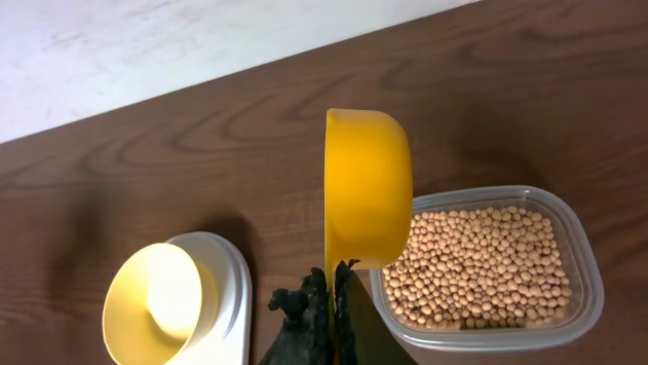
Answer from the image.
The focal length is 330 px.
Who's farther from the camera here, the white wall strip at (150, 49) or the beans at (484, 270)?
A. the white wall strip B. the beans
A

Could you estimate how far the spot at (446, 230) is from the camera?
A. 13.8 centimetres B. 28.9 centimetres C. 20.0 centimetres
B

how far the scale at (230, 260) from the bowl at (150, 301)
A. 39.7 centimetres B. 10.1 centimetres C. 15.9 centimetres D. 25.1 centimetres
B

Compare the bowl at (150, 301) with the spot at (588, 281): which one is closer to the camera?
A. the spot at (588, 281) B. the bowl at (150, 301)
A

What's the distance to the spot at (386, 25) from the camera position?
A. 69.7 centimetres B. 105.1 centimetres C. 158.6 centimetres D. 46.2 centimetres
D

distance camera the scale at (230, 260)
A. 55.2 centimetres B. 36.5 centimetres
B

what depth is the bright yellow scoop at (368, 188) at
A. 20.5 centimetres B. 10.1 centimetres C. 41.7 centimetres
B

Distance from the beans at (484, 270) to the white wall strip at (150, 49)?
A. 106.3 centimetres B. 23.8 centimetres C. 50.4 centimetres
C

